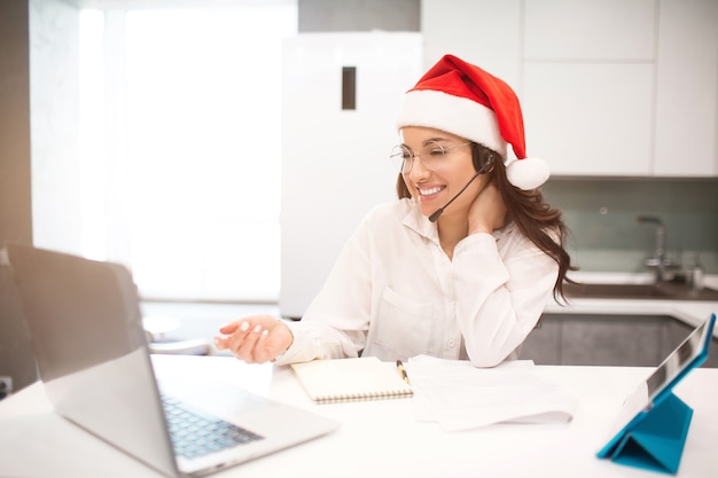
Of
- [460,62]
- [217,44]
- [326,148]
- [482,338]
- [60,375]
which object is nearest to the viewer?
[60,375]

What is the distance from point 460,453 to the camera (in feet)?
2.45

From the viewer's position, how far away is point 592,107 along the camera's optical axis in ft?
8.86

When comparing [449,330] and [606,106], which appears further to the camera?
[606,106]

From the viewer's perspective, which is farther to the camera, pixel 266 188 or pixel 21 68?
pixel 266 188

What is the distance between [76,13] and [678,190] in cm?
368

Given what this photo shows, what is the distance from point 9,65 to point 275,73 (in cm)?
155

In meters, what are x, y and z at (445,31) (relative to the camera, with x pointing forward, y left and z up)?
(2.70, -0.41, 0.98)

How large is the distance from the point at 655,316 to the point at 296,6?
2715 millimetres

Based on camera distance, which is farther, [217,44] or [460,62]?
[217,44]

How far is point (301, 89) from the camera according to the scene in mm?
2637

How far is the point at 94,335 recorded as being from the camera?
0.65m

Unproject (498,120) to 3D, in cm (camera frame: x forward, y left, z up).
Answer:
(134, -33, 28)

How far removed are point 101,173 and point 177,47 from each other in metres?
1.02

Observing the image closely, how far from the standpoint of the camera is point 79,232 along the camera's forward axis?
3506 millimetres

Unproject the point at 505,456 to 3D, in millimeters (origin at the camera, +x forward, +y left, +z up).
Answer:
(740, -190, -283)

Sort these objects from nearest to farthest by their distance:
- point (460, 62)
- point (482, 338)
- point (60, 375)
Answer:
point (60, 375)
point (482, 338)
point (460, 62)

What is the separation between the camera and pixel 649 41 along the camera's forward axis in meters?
2.67

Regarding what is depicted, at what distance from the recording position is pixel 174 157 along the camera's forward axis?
398 cm

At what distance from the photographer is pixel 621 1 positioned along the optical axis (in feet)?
8.70

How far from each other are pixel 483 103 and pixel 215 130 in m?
2.93

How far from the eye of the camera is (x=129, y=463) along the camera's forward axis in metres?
0.71

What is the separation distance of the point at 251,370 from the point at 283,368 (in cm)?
6
